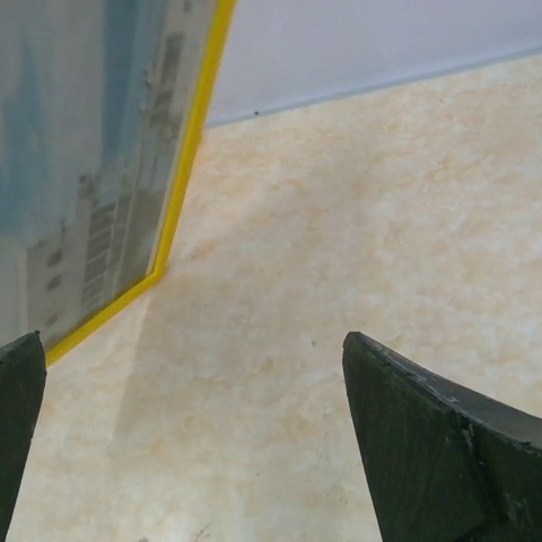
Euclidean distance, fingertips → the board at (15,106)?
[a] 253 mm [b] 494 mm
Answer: [a]
